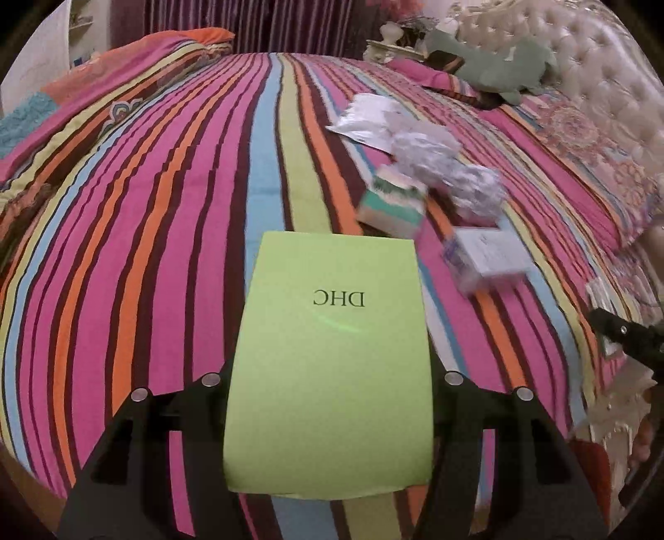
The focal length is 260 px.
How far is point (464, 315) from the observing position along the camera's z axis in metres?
0.172

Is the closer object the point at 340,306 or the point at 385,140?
the point at 340,306

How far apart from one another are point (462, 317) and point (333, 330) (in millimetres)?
143

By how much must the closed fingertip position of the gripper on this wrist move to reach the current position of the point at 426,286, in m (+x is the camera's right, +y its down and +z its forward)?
(0.072, -0.022, 0.052)

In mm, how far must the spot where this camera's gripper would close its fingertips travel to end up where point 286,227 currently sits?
100

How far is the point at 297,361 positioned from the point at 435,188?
244mm

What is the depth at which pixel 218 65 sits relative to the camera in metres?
0.639

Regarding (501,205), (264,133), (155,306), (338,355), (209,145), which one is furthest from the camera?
(264,133)

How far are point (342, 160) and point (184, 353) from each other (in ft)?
0.802

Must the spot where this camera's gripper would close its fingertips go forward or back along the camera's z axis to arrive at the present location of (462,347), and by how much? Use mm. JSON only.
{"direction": "forward", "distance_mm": 26}

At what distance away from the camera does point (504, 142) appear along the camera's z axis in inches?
20.92

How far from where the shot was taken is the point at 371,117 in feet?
0.965

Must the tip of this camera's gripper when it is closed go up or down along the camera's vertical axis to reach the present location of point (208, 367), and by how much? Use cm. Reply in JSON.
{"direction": "down", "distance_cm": 2.1}

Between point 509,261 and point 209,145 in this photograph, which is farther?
point 209,145

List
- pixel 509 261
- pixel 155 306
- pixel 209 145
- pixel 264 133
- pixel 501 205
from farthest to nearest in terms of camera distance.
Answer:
pixel 264 133 > pixel 209 145 > pixel 501 205 > pixel 509 261 > pixel 155 306

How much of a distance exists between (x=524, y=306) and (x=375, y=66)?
1328mm

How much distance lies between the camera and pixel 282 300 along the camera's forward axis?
0.236 ft

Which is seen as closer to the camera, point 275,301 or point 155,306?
point 275,301

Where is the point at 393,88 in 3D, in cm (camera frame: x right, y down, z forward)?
(18.7, -54.5, 61.1)

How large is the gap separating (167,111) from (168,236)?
0.341 metres

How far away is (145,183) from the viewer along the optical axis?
204 millimetres

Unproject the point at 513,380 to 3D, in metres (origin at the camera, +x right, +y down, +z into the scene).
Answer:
(0.138, 0.084, 0.143)

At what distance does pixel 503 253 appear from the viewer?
0.177 meters

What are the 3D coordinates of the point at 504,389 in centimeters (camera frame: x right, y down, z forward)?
(12.6, 8.7, 13.9)

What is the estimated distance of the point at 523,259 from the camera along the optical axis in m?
0.177

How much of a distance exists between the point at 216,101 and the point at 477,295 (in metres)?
0.492

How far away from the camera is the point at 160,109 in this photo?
1.075 ft
